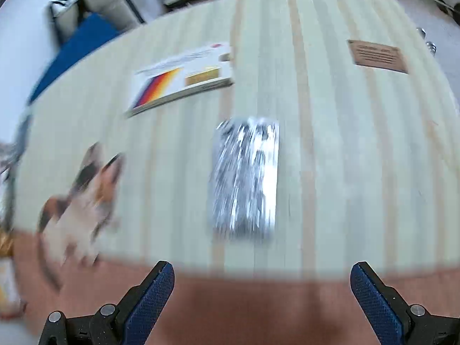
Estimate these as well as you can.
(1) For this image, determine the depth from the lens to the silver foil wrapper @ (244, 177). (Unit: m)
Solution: 0.213 metres
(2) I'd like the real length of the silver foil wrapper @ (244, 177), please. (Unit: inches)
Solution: 4.9 inches
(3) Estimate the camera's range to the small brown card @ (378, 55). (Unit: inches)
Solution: 8.2 inches
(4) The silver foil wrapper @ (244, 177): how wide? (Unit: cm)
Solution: 6.9 centimetres
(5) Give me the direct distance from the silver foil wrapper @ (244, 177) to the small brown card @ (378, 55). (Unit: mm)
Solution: 239 millimetres
